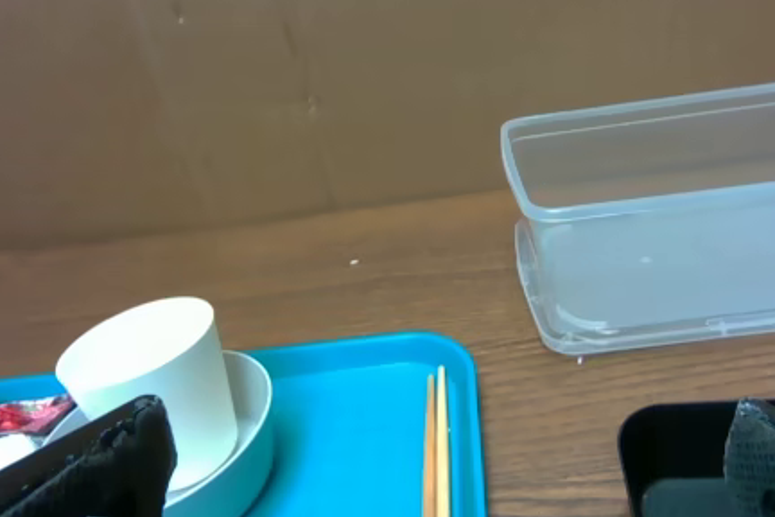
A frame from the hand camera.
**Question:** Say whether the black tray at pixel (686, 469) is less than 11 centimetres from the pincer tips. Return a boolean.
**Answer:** false

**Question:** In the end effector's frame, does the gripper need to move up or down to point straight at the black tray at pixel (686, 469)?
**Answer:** down

